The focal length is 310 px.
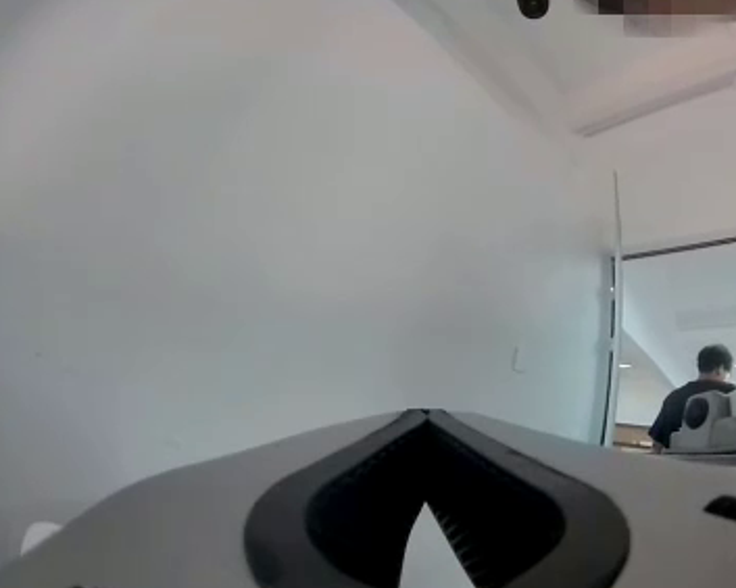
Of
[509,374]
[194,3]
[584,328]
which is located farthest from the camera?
[584,328]

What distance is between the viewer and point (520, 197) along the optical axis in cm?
121.0

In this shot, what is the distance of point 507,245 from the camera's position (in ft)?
3.70

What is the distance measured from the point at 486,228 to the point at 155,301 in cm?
101.1

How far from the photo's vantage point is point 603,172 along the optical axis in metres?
1.86

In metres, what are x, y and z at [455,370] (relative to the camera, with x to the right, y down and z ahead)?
(0.264, 0.240, 0.940)

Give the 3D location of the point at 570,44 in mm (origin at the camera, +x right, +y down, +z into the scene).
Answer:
(1266, -1605, 1381)

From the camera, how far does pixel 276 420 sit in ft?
2.21

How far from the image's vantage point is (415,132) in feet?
3.05

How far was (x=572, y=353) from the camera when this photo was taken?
1.33m

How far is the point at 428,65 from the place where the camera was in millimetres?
991

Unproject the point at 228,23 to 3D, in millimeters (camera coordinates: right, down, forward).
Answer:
(-395, -681, 628)

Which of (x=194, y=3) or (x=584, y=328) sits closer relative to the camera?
(x=194, y=3)

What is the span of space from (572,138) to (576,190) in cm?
68.4

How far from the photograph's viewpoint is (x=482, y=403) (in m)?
0.99

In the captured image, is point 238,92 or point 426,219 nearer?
point 238,92

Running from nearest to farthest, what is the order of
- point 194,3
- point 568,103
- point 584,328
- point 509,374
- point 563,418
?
point 194,3 → point 509,374 → point 563,418 → point 584,328 → point 568,103

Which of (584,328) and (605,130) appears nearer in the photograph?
(584,328)

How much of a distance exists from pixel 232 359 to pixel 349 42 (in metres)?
0.95

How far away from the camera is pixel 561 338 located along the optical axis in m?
1.28

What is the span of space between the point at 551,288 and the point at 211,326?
1.32 metres

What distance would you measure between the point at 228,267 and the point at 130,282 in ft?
0.63

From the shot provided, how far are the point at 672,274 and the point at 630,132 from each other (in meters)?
1.13
